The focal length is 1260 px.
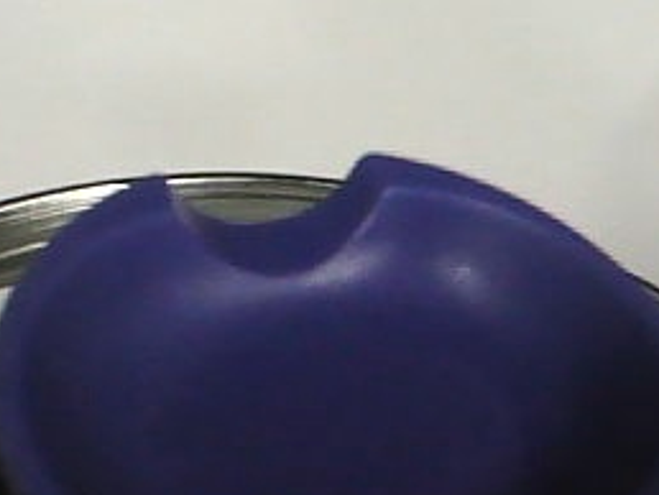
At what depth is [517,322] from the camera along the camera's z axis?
0.389ft

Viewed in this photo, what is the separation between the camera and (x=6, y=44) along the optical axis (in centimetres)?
36.1

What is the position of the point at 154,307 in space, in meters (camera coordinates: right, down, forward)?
(-0.016, 0.005, 0.115)

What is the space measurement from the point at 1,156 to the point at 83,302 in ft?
0.945

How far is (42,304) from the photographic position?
0.359 feet

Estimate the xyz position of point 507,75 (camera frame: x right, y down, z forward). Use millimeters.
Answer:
(56, -54, 393)

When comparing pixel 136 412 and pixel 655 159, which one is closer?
pixel 136 412

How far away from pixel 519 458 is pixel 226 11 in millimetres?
272

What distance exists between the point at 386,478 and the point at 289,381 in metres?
0.012

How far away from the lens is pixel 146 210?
119 millimetres

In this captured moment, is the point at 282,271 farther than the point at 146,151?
No

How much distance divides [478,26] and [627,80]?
0.184 feet

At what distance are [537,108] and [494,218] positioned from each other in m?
0.287

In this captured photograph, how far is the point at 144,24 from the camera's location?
0.363 m

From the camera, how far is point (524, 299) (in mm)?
120

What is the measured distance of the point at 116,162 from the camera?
0.394 metres

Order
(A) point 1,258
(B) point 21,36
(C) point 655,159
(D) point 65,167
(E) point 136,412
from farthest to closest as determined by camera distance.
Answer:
(C) point 655,159, (D) point 65,167, (B) point 21,36, (A) point 1,258, (E) point 136,412

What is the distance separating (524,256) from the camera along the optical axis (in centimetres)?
12.2

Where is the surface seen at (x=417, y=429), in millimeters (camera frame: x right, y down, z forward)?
(8, 16, 113)

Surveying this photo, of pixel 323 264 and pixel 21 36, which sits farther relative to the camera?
pixel 21 36

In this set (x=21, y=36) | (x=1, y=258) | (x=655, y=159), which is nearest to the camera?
(x=1, y=258)

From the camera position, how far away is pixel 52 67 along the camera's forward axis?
368mm
